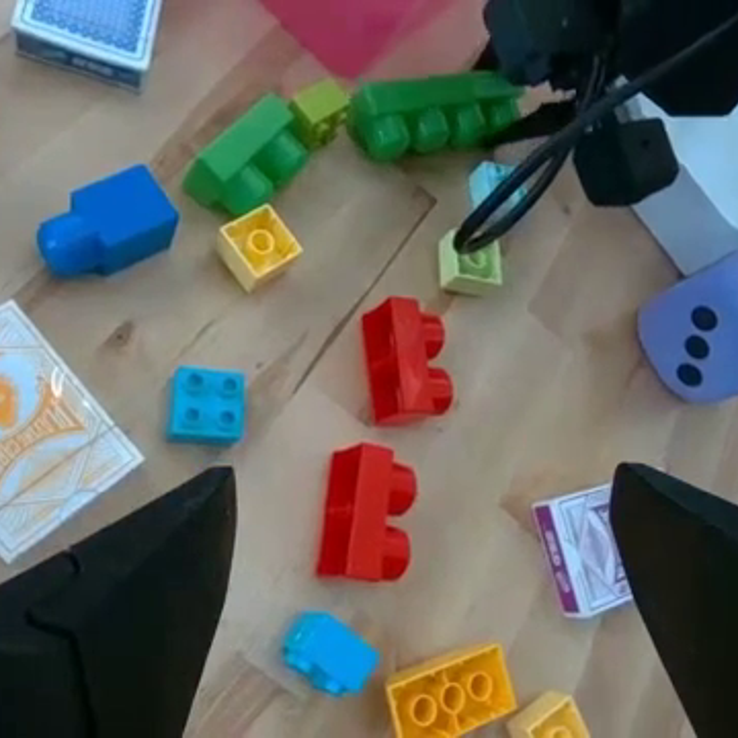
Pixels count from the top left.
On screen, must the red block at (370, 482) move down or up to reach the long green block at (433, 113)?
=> Up.
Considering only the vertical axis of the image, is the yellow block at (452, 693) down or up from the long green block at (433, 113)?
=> Down.
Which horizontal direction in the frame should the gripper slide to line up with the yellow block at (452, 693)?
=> Right.
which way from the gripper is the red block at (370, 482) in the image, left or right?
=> Left.
